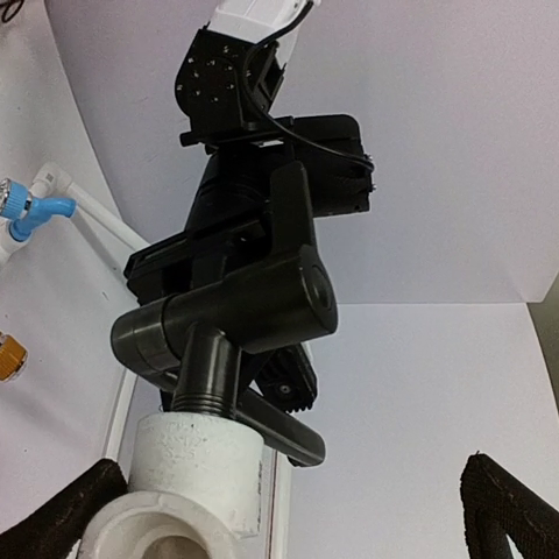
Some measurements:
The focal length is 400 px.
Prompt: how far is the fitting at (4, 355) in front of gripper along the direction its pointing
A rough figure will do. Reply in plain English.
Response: The gripper's remaining advance to be level with the fitting at (4, 355) is 16 cm.

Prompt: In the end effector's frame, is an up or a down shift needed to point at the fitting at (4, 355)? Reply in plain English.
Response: To aim directly at the fitting at (4, 355), the end effector must shift, in its own frame, down.

